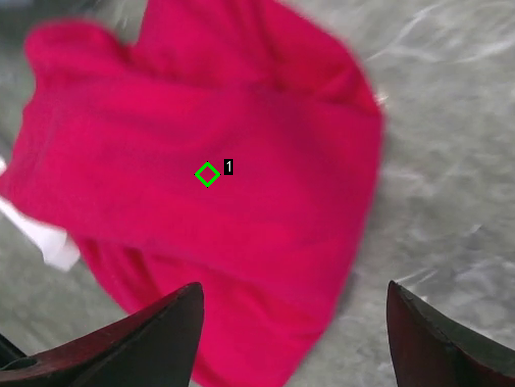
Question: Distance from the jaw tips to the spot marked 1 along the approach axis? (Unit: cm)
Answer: 6.6 centimeters.

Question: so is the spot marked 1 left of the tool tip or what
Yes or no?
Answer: Yes.

